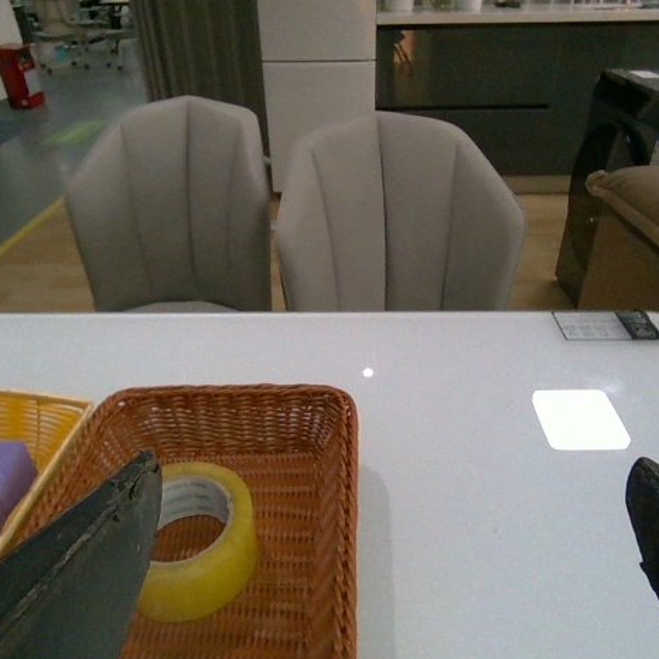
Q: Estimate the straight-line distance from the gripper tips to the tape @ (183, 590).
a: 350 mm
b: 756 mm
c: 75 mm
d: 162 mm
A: a
